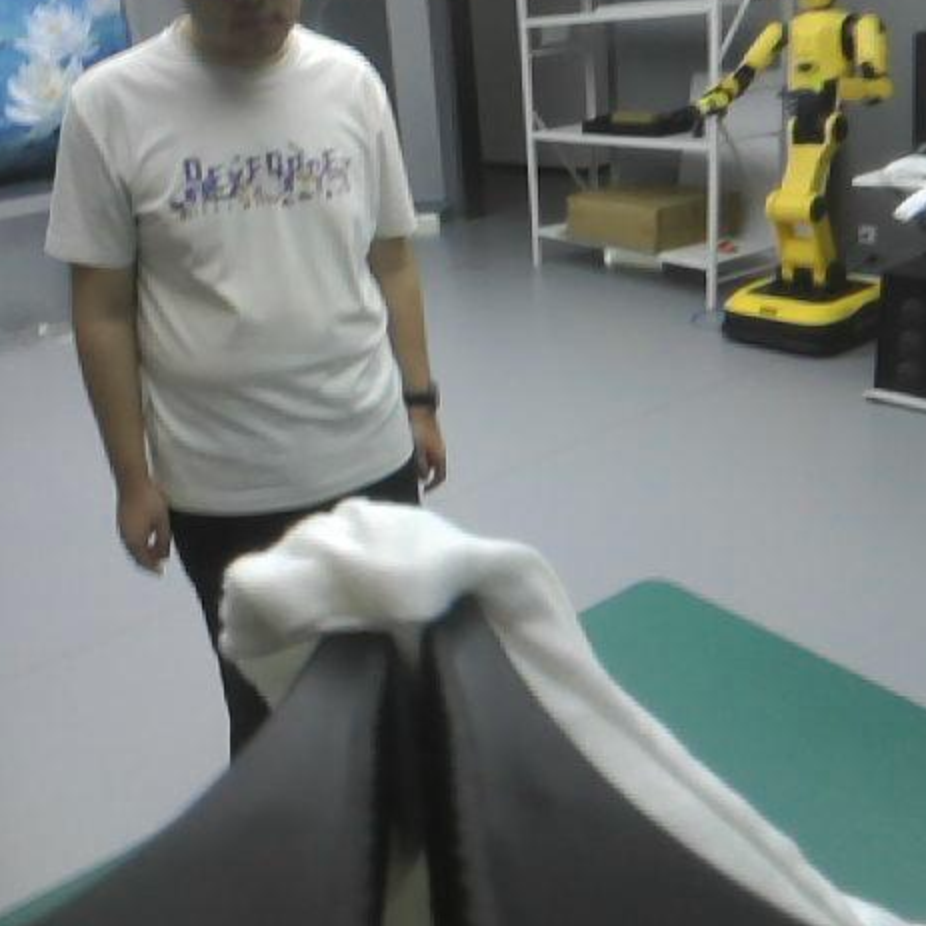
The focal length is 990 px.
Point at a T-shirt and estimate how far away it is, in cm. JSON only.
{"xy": [243, 189], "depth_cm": 118.2}
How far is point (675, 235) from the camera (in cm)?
464.5
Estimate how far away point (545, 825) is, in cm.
7.1
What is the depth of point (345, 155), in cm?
122.5
